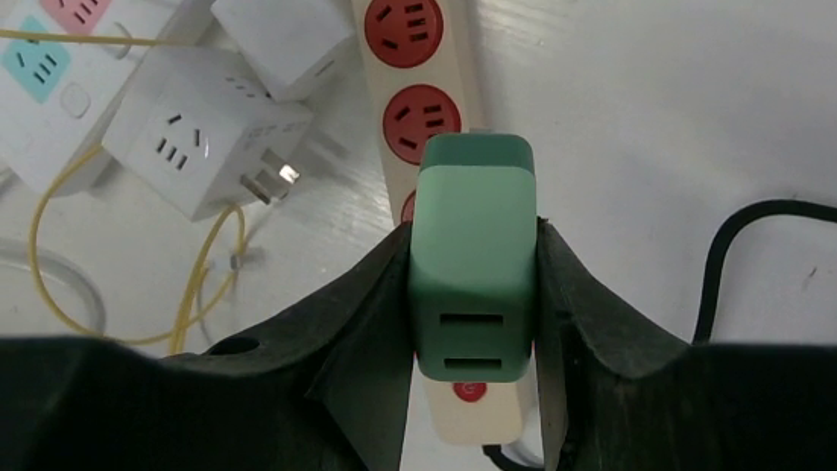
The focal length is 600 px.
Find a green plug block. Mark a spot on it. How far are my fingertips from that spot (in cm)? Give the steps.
Where the fingertips would meet: at (477, 235), depth ≈ 14.9 cm
Green plug block: at (474, 225), depth ≈ 12.3 cm
Forward = object depth - fingertip depth = 12.3 - 14.9 = -2.6 cm
Right of the fingertips ≈ 0.0 cm
Down from the fingertips ≈ -0.5 cm
Straight-line distance = sqrt(forward^2 + right^2 + down^2) = sqrt((-2.6)^2 + 0.0^2 + (-0.5)^2) = 2.6 cm
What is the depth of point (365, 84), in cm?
30.6
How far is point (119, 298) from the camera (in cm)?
35.8
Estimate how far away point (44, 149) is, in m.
0.317
